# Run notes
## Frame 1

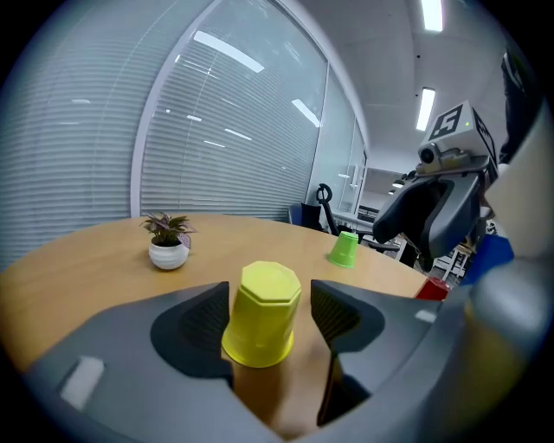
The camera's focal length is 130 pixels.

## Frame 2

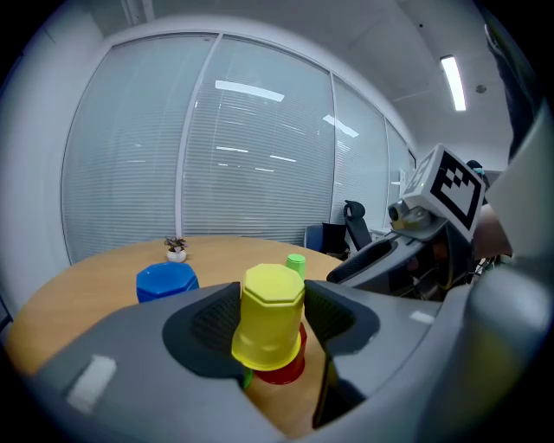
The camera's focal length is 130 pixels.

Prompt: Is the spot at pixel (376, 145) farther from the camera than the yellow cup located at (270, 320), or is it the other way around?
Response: the spot at pixel (376, 145)

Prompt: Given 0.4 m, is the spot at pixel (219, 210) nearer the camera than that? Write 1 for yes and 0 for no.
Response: 0

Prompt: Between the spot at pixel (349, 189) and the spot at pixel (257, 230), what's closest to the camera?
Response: the spot at pixel (257, 230)

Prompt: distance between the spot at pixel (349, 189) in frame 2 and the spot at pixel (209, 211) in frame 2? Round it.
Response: approximately 1.16 m

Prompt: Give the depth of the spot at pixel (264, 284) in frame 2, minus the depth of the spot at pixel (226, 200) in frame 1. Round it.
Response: -0.52 m

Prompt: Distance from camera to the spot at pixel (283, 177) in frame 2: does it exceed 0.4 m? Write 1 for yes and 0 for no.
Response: 1

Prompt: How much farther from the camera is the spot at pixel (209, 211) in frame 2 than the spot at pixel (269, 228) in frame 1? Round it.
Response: 0.23 m

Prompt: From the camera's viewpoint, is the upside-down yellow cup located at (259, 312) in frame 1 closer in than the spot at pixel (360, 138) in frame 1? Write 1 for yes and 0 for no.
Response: 1

